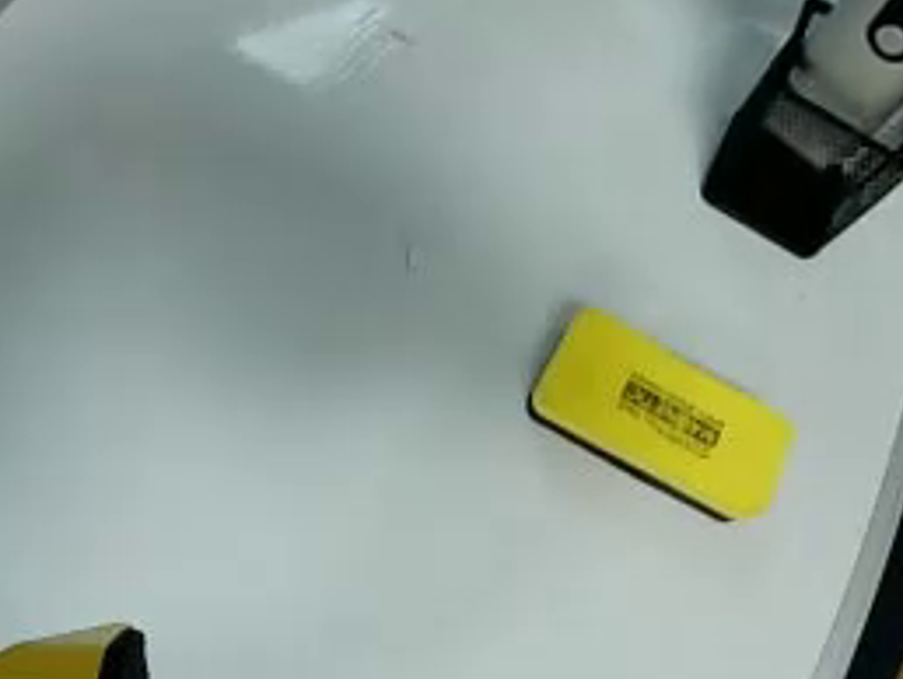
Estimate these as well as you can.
Q1. How long is the yellow eraser in reality? Answer in cm.
A1. 10.8 cm.

Q2. What gripper opening do I need for the yellow eraser? Answer in cm.
A2. 5.1 cm.

Q3. How far is the yellow eraser from me, looking through this camera? Answer in cm.
A3. 30.1 cm.

